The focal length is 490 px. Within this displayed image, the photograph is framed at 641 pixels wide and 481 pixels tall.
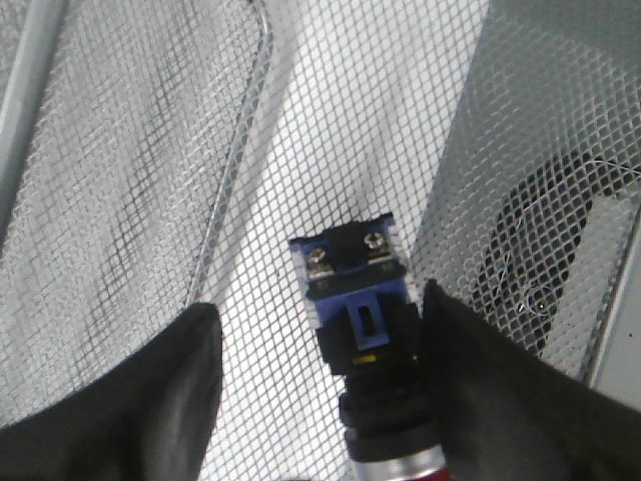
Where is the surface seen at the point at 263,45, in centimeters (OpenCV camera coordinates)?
(-3.0, -9.0, 25.6)

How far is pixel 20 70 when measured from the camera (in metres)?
0.10

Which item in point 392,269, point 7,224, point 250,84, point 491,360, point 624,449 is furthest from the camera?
point 250,84

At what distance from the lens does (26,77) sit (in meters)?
0.10

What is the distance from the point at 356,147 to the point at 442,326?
0.537 feet

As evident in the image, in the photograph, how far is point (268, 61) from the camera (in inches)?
10.14

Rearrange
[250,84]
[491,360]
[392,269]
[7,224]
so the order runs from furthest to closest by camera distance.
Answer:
[250,84], [392,269], [7,224], [491,360]

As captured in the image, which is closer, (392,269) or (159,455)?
(159,455)

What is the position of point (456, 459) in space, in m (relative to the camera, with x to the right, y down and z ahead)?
(0.029, 0.051, 0.105)

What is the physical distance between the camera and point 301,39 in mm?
258

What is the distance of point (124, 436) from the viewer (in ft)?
0.23

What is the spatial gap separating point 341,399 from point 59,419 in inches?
3.34

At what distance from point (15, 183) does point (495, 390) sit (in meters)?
0.10

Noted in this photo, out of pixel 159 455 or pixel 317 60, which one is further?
pixel 317 60

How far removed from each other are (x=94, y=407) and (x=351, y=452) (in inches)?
3.19

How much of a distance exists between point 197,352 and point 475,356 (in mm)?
52

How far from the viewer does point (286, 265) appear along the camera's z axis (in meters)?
0.26

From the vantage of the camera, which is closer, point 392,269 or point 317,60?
point 392,269

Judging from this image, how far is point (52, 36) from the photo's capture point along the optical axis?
102 millimetres

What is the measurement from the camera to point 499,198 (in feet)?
0.79

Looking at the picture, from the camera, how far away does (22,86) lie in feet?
0.34

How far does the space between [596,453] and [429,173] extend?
0.661 feet

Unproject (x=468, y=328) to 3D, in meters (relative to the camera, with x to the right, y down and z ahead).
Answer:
(0.029, 0.021, 0.096)
